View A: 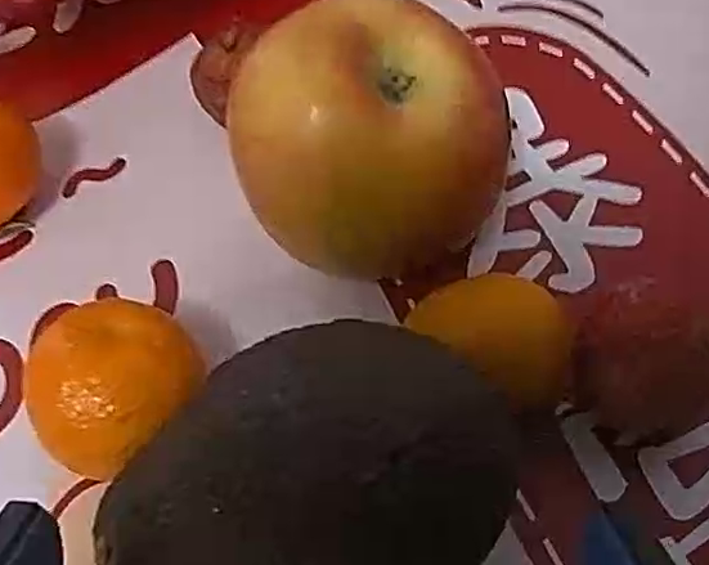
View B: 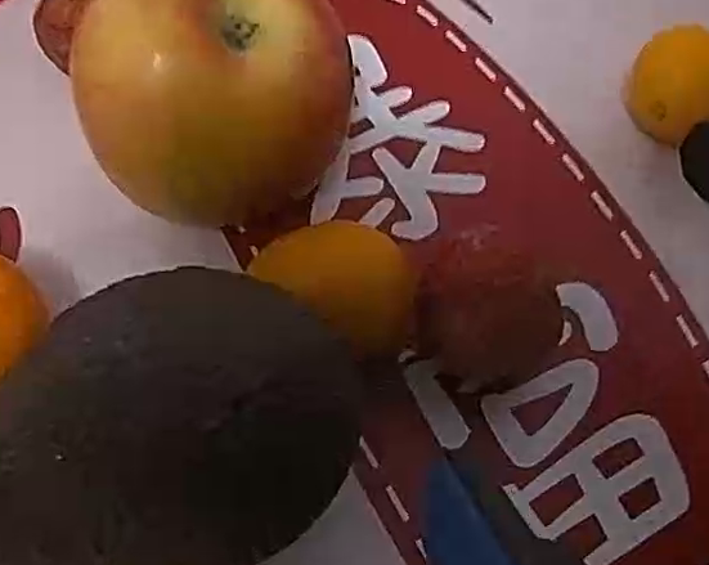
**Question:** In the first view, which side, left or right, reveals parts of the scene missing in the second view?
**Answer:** left

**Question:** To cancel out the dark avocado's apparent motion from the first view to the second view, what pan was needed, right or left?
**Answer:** left

